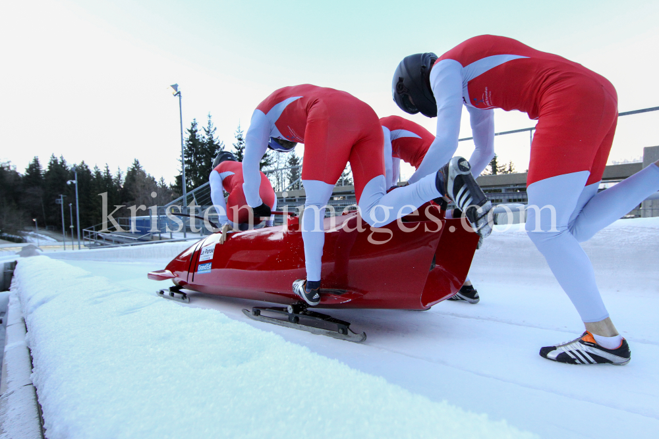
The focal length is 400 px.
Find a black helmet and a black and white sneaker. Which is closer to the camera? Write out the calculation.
Black helmet: at (415, 85), depth ≈ 176.9 cm
Black and white sneaker: at (587, 352), depth ≈ 122.9 cm
Compare the depths: 122.9 < 176.9
Closer to the camera: black and white sneaker
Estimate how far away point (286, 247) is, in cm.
190.1
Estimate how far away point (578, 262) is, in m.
1.25
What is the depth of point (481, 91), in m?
1.49
